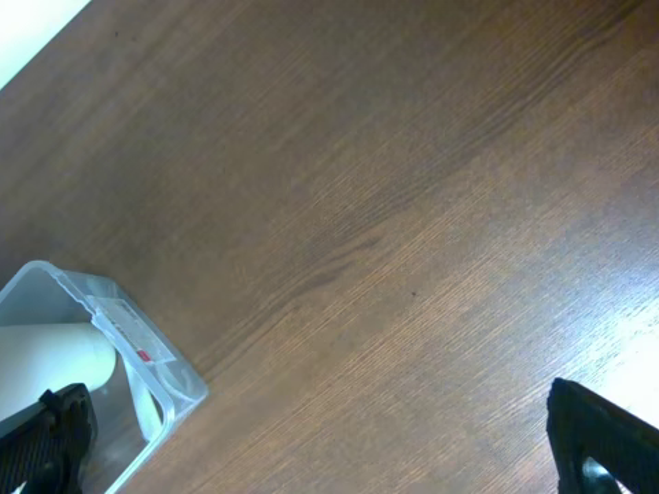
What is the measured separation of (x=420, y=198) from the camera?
414 millimetres

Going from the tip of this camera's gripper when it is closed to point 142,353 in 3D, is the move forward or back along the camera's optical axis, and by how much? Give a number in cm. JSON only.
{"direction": "forward", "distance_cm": 25.8}

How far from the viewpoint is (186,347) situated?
43.2cm

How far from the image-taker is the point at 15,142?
0.487 meters

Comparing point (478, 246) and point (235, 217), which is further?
point (235, 217)

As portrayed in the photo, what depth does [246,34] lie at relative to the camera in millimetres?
458

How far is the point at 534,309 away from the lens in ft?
1.280

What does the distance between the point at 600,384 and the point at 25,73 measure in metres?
0.667

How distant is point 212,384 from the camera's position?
425mm

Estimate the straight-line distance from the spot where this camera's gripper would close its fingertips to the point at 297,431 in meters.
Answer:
0.343

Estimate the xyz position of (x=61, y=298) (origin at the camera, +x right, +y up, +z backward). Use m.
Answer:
(-0.258, -0.050, -0.415)

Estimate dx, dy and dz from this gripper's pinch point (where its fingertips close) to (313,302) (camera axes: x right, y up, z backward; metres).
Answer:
(-0.011, -0.018, -0.324)

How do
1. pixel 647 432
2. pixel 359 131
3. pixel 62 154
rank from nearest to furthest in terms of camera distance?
pixel 647 432, pixel 359 131, pixel 62 154

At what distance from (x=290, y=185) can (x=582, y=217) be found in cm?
26.2

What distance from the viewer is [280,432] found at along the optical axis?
1.347ft

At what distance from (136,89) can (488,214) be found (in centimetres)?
38.3

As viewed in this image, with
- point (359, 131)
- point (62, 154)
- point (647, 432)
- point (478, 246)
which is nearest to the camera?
point (647, 432)

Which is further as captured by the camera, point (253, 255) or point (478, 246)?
point (253, 255)

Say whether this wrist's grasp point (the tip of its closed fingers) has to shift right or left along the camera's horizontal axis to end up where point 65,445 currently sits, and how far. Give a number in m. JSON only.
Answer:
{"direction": "left", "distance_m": 0.046}

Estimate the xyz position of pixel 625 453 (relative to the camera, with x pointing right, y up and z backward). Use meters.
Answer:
(0.048, -0.033, -0.074)

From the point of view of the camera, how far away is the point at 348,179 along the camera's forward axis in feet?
1.398

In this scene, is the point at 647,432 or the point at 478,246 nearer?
the point at 647,432

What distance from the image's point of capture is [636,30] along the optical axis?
1.318ft

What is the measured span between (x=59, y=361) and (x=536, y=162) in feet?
1.447

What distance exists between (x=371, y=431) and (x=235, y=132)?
315 millimetres

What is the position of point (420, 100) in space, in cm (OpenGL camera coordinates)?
(8.6, 13.8, -42.4)

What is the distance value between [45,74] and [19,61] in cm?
3.5
